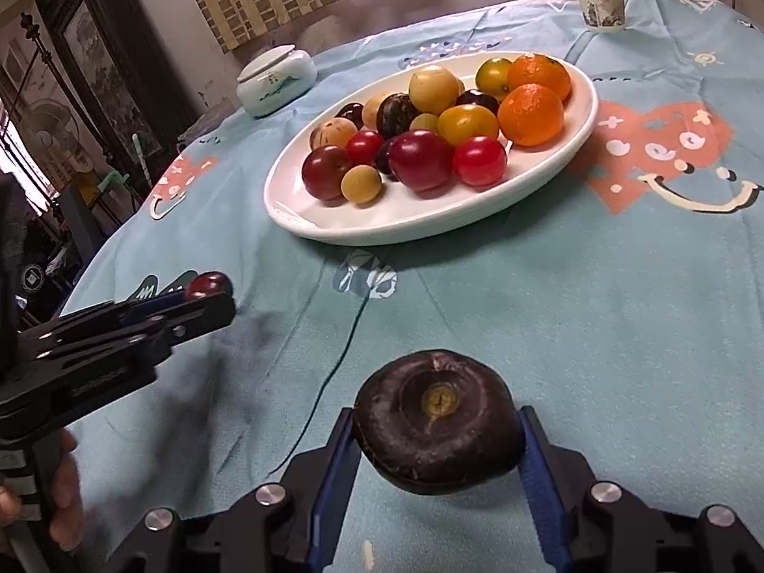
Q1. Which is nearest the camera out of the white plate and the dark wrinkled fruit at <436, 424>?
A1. The dark wrinkled fruit

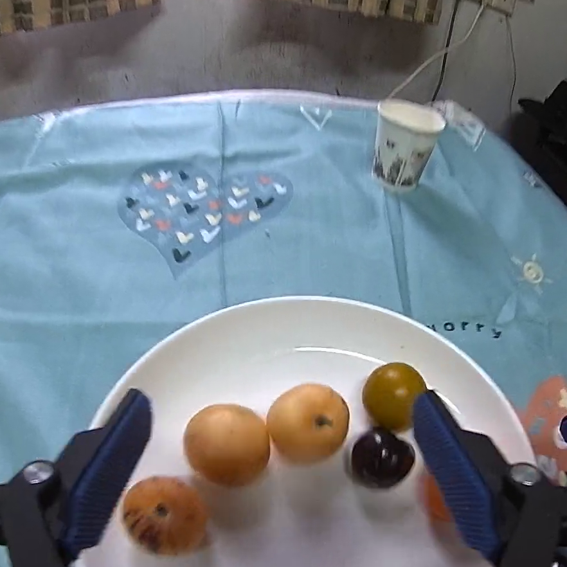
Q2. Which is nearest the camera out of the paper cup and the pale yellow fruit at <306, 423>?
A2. The pale yellow fruit

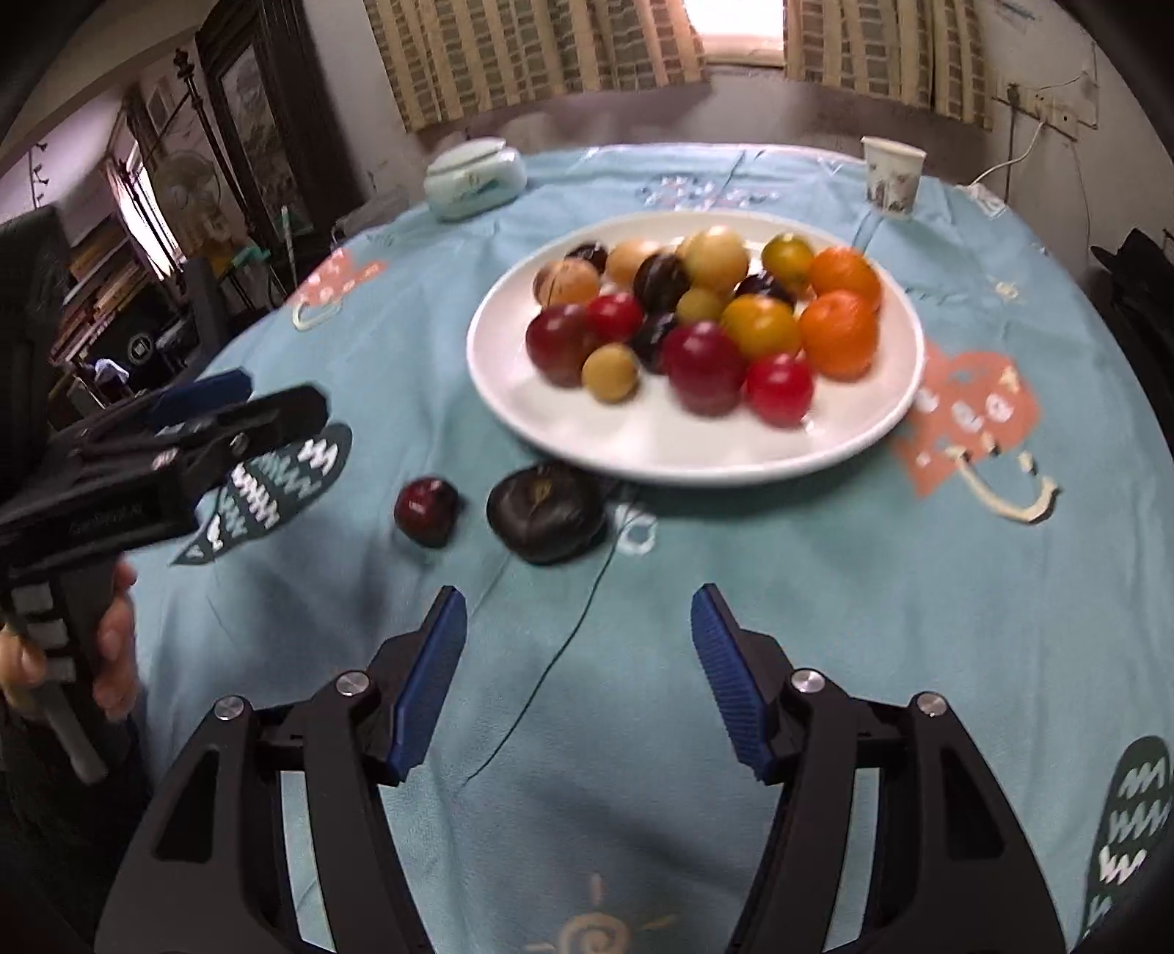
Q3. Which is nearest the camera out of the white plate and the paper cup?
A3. The white plate

